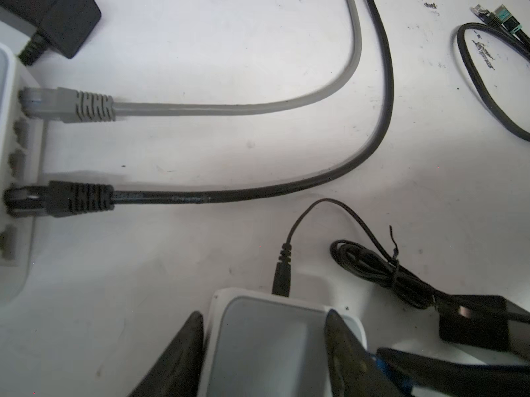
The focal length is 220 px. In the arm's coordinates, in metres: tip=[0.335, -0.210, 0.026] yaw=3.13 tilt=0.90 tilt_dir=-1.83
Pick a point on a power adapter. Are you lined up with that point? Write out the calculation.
Power adapter: at (59, 22)
Where the gripper would land if it went straight down: (260, 322)
Gap right in the picture ≈ -0.109 m
Gap up in the picture ≈ 0.134 m
Picture right, in the arm's axes = (cos(yaw), sin(yaw)) = (cos(3.13), sin(3.13)) = (-1.000, 0.012)
Picture up, in the arm's axes = (-sin(yaw), cos(yaw)) = (-0.012, -1.000)
Move = gap right × picture right + gap up × picture up = -0.109 × (-1.000, 0.012) + 0.134 × (-0.012, -1.000) = (0.107, -0.135) m
Target = tip + move = (0.335, -0.210) + (0.107, -0.135) = (0.442, -0.345) m
Length of the move = √(0.107² + (-0.135)²) = 0.172 m
Lined up (within 0.02 m)? 0.172 ≥ 0.02, so no
